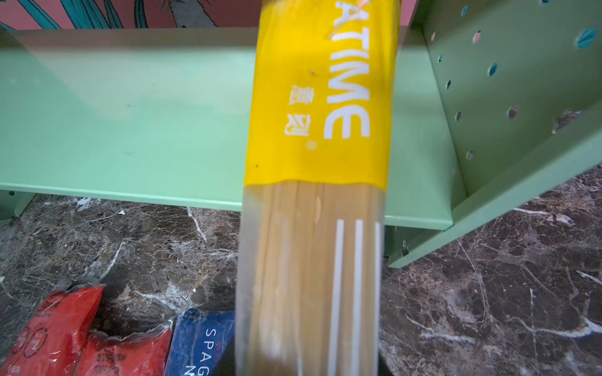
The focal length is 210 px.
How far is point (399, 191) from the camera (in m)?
0.129
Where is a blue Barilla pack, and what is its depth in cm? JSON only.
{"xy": [203, 333], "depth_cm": 17.8}
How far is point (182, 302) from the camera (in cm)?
22.6
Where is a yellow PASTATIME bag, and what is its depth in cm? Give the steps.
Location: (327, 43)
Edge pixels: (253, 88), (391, 98)
Apparent size = sqrt((391 - 253)^2 + (98 - 88)^2) = 138 px
Real size ≈ 6.2 cm
Distance from the camera = focal length * real size / apparent size = 210 * 6.2 / 138 = 9.4 cm
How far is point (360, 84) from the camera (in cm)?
8.8
